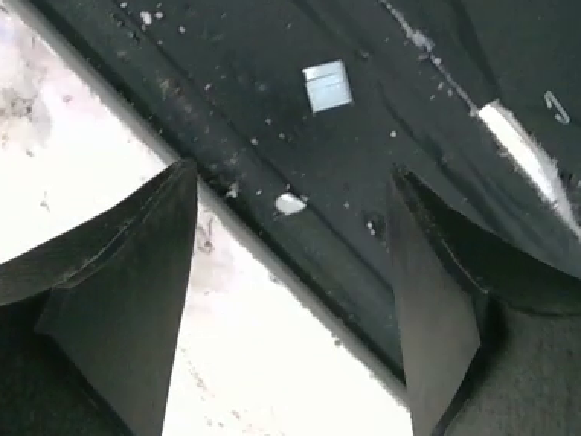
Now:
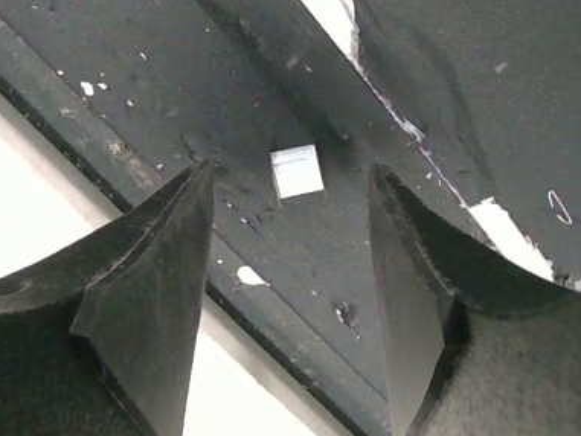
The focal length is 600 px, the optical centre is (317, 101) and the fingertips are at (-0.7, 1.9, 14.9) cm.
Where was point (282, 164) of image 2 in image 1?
[314, 80]
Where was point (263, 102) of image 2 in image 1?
[294, 24]
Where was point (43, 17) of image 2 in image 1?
out of view
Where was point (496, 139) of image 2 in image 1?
[495, 46]
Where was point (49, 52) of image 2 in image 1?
out of view
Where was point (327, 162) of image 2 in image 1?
[353, 75]
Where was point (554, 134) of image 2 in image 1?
[544, 40]
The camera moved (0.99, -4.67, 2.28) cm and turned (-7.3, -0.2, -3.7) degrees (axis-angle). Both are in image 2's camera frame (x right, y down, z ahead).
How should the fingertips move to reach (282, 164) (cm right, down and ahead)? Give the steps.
Match in image 1: (314, 80)
Lens distortion: small
With the camera's turn undone = (314, 80) rotated by (7.3, 0.2, 3.7) degrees = (320, 3)
Disparity in y = 3 - 164 = -161 px
Pixels from centre = 3 - 101 = -98 px
Depth = (focal length * move down - pixels from centre * move ahead) / disparity = (600 * (-4.67) - (-98) * 2.28) / (-161) = (-2802 - (-223.44)) / (-161) = -2578.56 / (-161) = 16.0 cm
Right of the camera = (x - centre x) * depth / focal length = (282 - 317) * 16.0 / 600 = -0.9 cm
Down from the camera = (y - centre y) * depth / focal length = (164 - 101) * 16.0 / 600 = 1.7 cm
From the fingertips = (right, down, depth) - fingertips = (-0.9, 1.7, 16.0) - (-0.7, 1.9, 14.9) = (-0.2, -0.2, 1.1) cm
If I closed now, would that point be between the fingertips? maybe
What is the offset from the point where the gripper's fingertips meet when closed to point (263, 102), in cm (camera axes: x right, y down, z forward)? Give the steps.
Match in image 1: (294, 24)
Lens distortion: small
With the camera's turn undone = (294, 24) rotated by (7.3, 0.2, 3.7) degrees = (303, -57)
Disparity in y = -57 - 102 = -159 px
Pixels from centre = -57 - 101 = -158 px
Depth = (focal length * move down - pixels from centre * move ahead) / disparity = (600 * (-4.67) - (-158) * 2.28) / (-159) = (-2802 - (-360.24)) / (-159) = -2441.76 / (-159) = 15.4 cm
Right of the camera = (x - centre x) * depth / focal length = (263 - 317) * 15.4 / 600 = -1.4 cm
Down from the camera = (y - centre y) * depth / focal length = (102 - 101) * 15.4 / 600 = 0.0 cm
From the fingertips = (right, down, depth) - fingertips = (-1.4, 0.0, 15.4) - (-0.7, 1.9, 14.9) = (-0.7, -1.9, 0.5) cm
If I closed now, would that point be between the fingertips? no
